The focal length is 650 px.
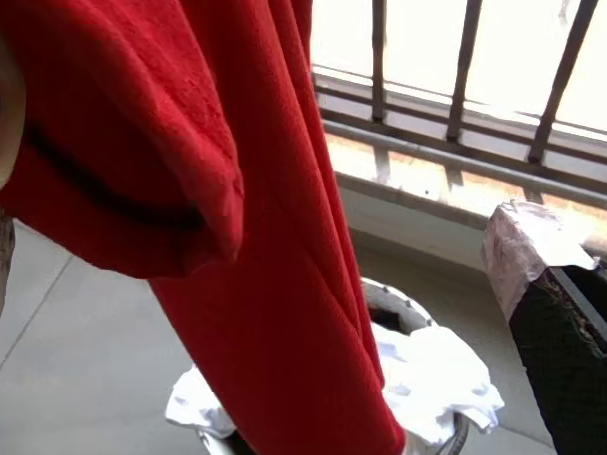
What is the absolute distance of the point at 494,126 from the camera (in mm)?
1138

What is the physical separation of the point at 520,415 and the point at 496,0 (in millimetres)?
707

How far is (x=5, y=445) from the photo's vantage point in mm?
1324

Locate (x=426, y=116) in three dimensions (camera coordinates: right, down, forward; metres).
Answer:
(0.208, -0.193, 1.175)

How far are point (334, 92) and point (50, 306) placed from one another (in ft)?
2.68

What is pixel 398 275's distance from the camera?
4.469 ft

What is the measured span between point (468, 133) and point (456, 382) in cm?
45.7

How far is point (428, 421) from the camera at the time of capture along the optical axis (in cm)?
85.4

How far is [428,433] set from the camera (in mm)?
846

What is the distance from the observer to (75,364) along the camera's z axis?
138.1 centimetres

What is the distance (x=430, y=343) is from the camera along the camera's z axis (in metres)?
0.93

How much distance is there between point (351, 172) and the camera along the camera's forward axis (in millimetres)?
1204

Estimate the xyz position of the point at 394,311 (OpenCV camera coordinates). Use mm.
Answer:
(132, 127, 1005)

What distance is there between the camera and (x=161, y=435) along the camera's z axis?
1278 millimetres

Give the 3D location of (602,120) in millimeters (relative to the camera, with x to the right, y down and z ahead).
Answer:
(461, -167, 1096)

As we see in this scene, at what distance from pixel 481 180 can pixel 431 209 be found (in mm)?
94

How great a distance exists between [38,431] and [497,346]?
96.0cm
